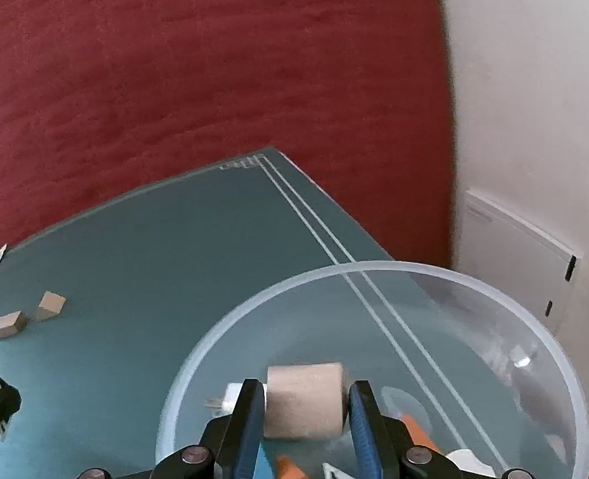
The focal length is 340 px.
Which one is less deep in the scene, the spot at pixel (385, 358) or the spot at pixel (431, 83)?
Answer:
The spot at pixel (385, 358)
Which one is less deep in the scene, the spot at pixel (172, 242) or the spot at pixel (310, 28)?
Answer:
The spot at pixel (172, 242)
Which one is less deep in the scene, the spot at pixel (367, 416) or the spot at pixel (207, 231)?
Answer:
The spot at pixel (367, 416)
